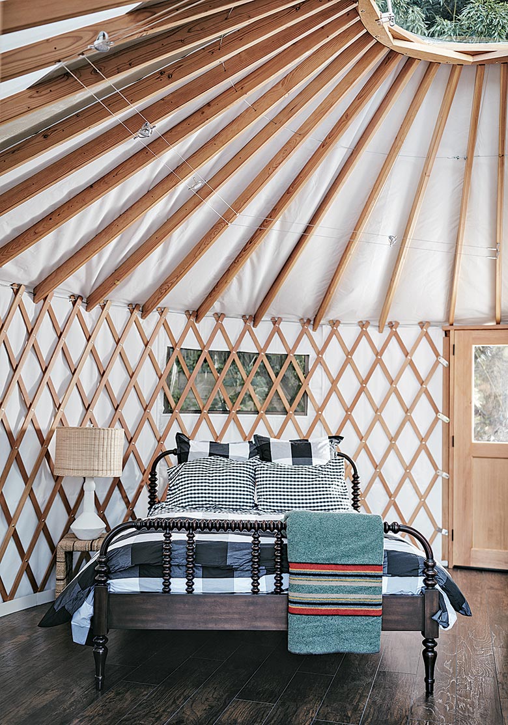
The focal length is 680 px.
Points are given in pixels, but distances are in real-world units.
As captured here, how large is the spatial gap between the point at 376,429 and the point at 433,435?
0.47 metres

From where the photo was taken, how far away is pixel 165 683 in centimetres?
290

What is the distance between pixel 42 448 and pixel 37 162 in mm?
1911

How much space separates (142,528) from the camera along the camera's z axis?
121 inches

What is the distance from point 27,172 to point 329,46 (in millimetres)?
1517

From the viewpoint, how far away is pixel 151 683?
2887 millimetres

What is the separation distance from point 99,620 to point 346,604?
106 cm

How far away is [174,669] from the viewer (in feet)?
10.1

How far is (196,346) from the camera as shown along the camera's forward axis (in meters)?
5.43

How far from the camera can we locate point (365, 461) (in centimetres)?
556

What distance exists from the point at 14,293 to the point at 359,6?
2.52 metres

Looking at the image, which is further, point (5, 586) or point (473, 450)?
point (473, 450)

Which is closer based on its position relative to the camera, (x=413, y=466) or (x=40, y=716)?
(x=40, y=716)

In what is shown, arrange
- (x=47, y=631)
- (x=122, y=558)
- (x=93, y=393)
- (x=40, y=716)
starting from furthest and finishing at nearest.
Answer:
(x=93, y=393), (x=47, y=631), (x=122, y=558), (x=40, y=716)

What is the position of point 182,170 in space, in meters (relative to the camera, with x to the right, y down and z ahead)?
(-0.38, -1.02, 3.59)

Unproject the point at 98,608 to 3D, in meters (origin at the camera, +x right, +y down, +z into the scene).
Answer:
(-0.67, 1.06, 2.93)

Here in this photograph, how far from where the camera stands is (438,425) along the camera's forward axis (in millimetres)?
5559

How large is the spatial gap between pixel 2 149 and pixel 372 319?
3.40 metres

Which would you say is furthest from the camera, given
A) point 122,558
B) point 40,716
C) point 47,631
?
point 47,631

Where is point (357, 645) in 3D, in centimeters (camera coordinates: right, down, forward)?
(44, 120, 288)

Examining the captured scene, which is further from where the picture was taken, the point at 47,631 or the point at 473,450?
the point at 473,450

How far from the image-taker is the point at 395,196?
4.33 metres

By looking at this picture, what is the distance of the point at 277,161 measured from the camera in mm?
3775
